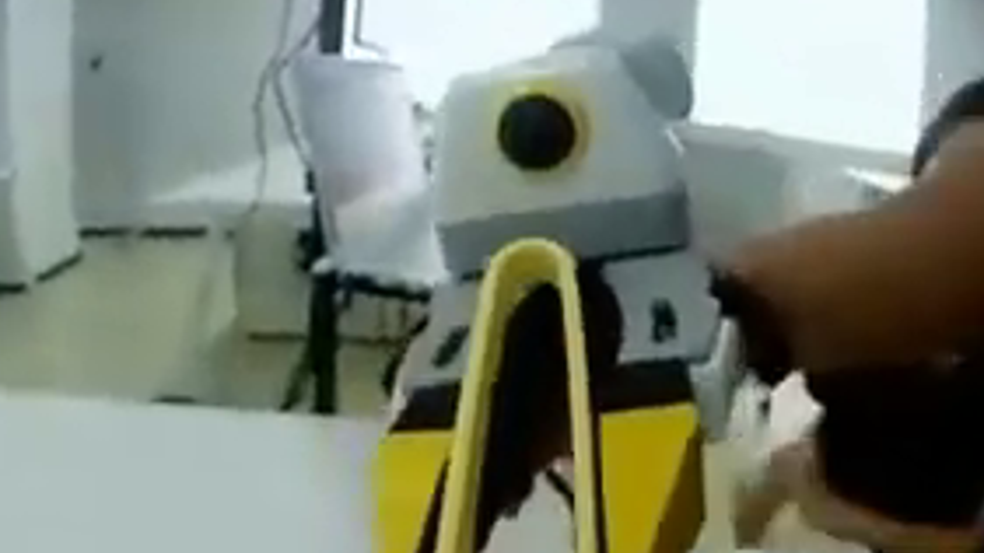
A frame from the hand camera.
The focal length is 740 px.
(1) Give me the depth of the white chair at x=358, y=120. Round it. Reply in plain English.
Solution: Looks like 92 centimeters.
